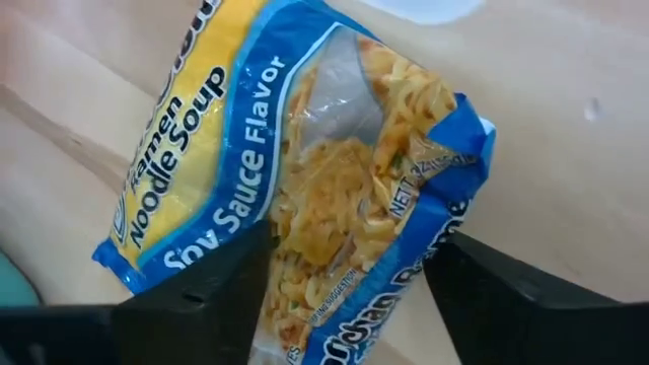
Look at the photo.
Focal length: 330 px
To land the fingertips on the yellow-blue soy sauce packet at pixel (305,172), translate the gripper 15 mm left, 25 mm up and 7 mm back.
